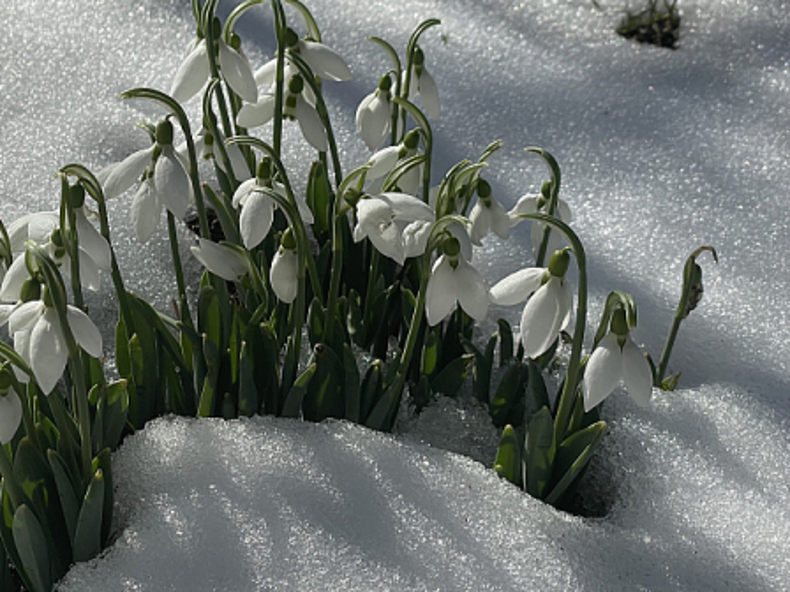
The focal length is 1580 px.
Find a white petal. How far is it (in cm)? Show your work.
Pixel: (48, 351)
Opposite edges: (46, 310), (48, 392)
Apparent size = √((48 − 46)² + (392 − 310)²) = 82 px
True size ≈ 2.0 cm
Depth = focal length × true size / apparent size = 1580 × 2.0 / 82 = 38.5 cm
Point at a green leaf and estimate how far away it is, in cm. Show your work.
Pixel: (538, 453)
Opposite edges: (536, 497), (544, 407)
Apparent size = √((544 − 536)² + (497 − 407)²) = 90 px
True size ≈ 2.6 cm
Depth = focal length × true size / apparent size = 1580 × 2.6 / 90 = 45.6 cm
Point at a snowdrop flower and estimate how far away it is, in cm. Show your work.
Pixel: (152, 182)
Opposite edges: (143, 242), (163, 120)
Apparent size = √((163 − 143)² + (242 − 120)²) = 124 px
True size ≈ 3.3 cm
Depth = focal length × true size / apparent size = 1580 × 3.3 / 124 = 42.0 cm
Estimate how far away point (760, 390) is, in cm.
51.5
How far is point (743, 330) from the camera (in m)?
0.542
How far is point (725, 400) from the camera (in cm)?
50.5
